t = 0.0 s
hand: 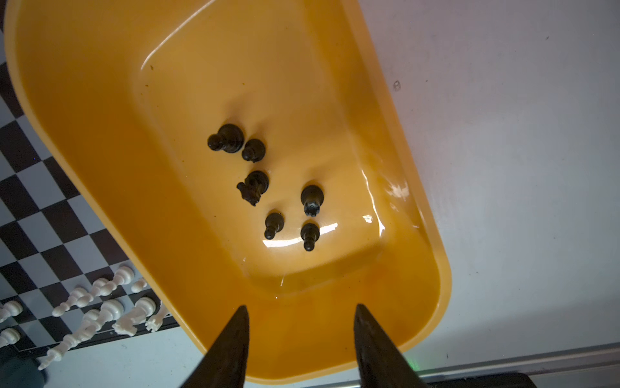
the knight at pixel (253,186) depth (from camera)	6.1 in
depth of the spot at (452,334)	7.8 in
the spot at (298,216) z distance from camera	7.0 in
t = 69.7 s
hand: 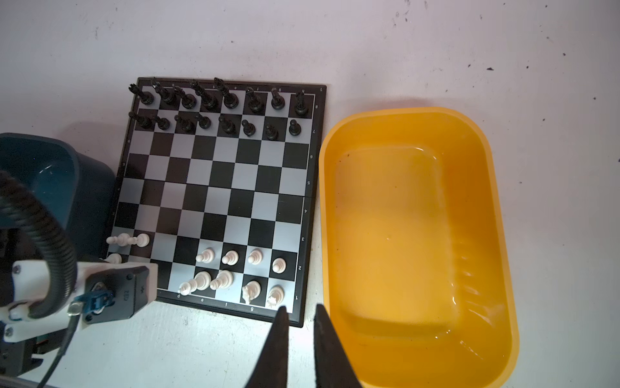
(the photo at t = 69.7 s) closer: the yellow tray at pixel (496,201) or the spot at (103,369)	The yellow tray at pixel (496,201)
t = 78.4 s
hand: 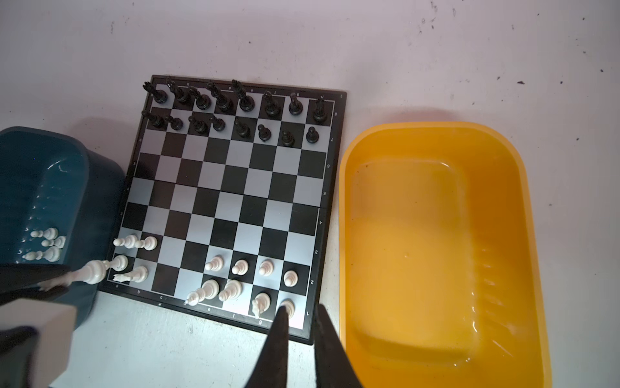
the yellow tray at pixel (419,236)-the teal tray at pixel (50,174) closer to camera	The yellow tray
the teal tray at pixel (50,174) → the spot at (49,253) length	4.4 in
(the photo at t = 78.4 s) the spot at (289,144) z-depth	10.6 in
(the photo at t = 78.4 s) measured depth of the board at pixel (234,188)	10.9 in
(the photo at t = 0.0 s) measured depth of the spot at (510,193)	6.1 in
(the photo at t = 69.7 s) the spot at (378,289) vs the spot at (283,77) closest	The spot at (378,289)
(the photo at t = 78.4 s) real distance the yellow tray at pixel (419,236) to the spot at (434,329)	3.8 in
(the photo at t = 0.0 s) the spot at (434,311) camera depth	4.7 in
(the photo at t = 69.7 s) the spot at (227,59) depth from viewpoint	13.0 in
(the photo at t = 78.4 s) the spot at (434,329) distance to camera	9.4 in
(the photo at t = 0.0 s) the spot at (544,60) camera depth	5.2 in
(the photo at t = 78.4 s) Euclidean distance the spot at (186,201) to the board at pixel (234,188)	2.6 in
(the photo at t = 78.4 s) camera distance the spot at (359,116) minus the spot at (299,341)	1.8 in
